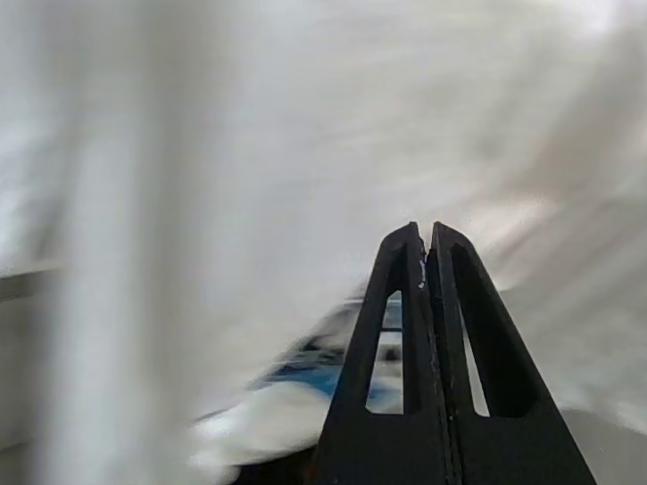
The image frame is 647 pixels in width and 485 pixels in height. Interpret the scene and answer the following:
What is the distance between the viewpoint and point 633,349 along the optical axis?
36.4 centimetres

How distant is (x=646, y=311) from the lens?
32.6 cm

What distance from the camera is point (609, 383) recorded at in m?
0.396

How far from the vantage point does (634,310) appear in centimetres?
32.5
